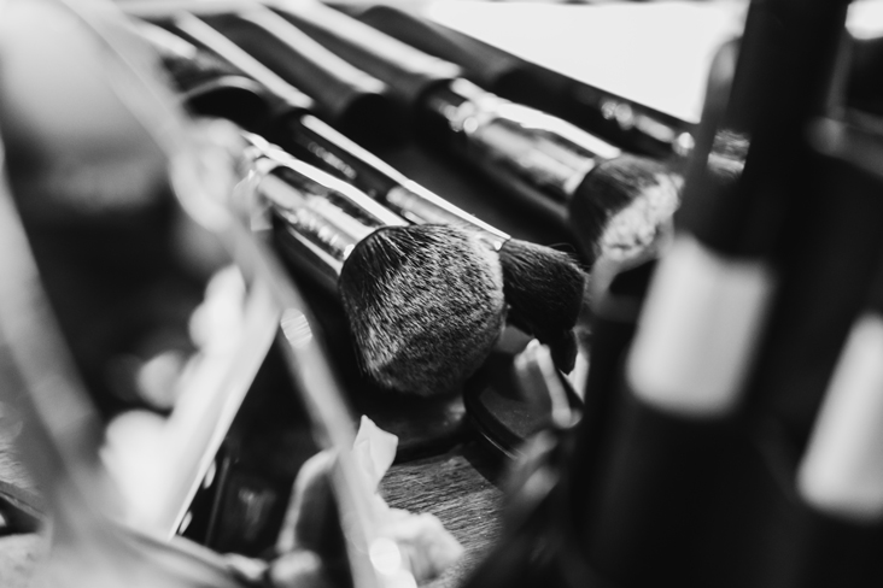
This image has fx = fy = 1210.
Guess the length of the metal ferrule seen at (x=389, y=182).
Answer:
approximately 5.1 cm
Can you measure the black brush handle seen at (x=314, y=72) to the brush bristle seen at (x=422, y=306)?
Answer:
approximately 12.7 cm
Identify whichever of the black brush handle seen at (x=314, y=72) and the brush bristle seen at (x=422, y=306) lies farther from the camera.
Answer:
the black brush handle
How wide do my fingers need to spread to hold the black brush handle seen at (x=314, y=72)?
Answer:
approximately 1.2 cm
